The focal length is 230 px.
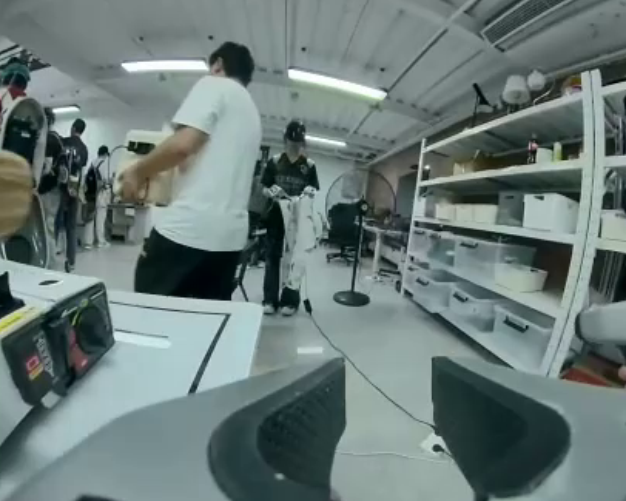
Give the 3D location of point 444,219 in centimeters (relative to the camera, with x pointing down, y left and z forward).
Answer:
(-29.3, -119.9, 190.0)

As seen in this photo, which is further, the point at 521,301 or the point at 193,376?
the point at 521,301

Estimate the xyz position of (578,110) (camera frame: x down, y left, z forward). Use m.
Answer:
(-0.872, -1.474, 0.650)

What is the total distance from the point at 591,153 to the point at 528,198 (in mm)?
458

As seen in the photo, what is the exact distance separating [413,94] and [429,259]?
2548 millimetres

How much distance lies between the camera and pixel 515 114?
3.484 feet

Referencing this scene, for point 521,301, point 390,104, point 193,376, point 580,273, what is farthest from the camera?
point 390,104

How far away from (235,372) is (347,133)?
533.3cm

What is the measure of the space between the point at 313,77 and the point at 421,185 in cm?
180.5

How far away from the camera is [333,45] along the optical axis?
219.7 centimetres

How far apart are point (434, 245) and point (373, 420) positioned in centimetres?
164.1

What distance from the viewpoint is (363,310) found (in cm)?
223.2

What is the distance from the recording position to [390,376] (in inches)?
49.49

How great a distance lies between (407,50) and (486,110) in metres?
1.160

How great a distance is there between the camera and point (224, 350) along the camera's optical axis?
0.271 m

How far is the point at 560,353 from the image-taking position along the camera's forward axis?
696mm

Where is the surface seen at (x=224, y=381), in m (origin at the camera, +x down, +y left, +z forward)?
(0.126, 0.093, 0.219)

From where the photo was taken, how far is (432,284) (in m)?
1.775

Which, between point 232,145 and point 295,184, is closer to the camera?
point 232,145

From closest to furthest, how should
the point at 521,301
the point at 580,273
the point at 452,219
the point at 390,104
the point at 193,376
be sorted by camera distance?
the point at 193,376
the point at 580,273
the point at 521,301
the point at 452,219
the point at 390,104

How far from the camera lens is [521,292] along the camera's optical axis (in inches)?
40.85

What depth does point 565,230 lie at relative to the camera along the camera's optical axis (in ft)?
2.647

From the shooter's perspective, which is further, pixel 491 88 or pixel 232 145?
pixel 491 88
